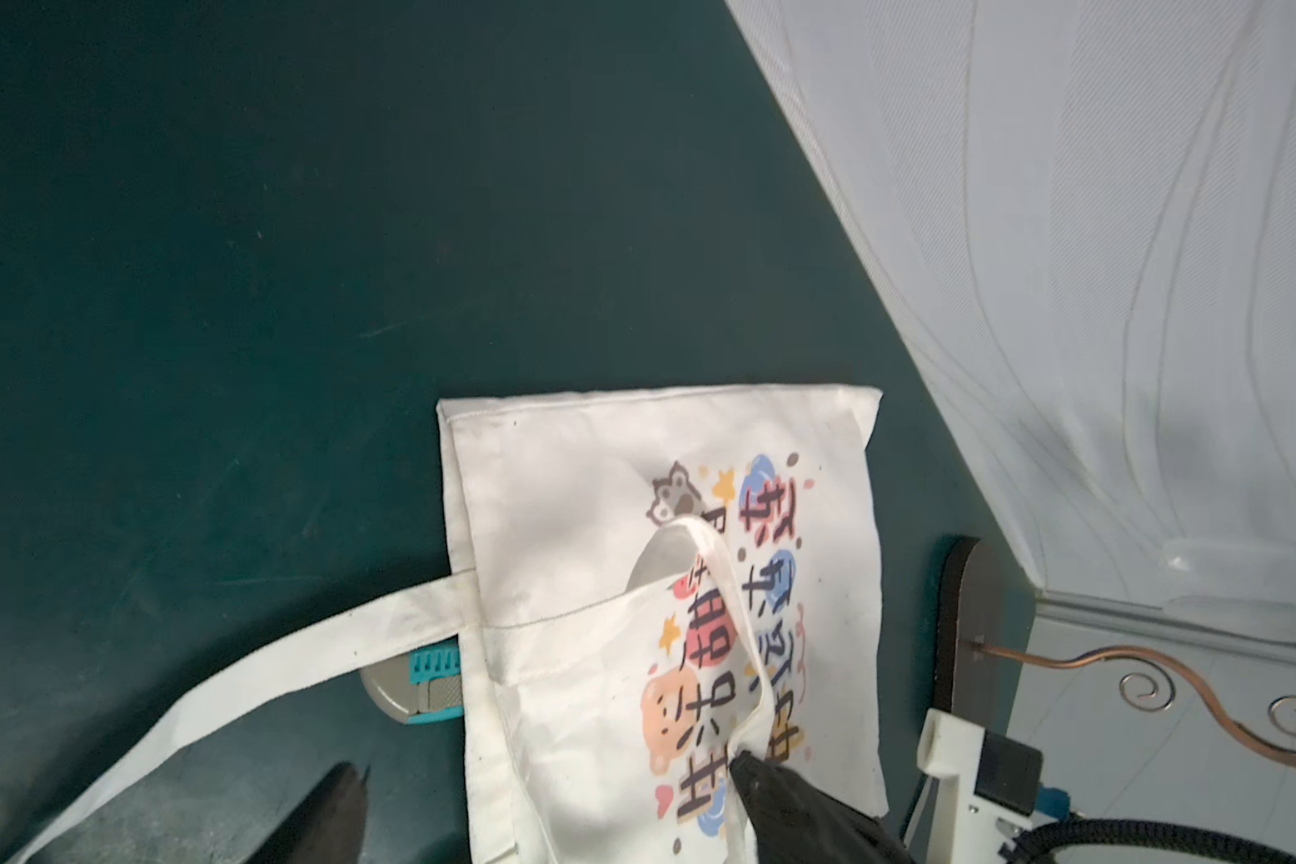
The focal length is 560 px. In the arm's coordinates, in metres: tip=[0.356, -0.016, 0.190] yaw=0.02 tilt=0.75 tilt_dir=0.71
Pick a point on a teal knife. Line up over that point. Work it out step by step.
Teal knife: pixel (431, 687)
Where the gripper would land: (326, 610)
Gap right in the picture ≈ 0.045 m
Gap up in the picture ≈ -0.039 m
Picture right, in the arm's axes = (cos(yaw), sin(yaw)) = (cos(0.02), sin(0.02)) = (1.000, 0.020)
Picture up, in the arm's axes = (-sin(yaw), cos(yaw)) = (-0.020, 1.000)
Move = gap right · picture right + gap up · picture up = 0.045 · (1.000, 0.020) + (-0.039) · (-0.020, 1.000) = (0.046, -0.038) m
New position = tip + move = (0.356, -0.016) + (0.046, -0.038) = (0.402, -0.054) m
Length of the move = √(0.046² + (-0.038)²) = 0.060 m
Lined up already (within 0.02 m)? 0.060 ≥ 0.02, so no
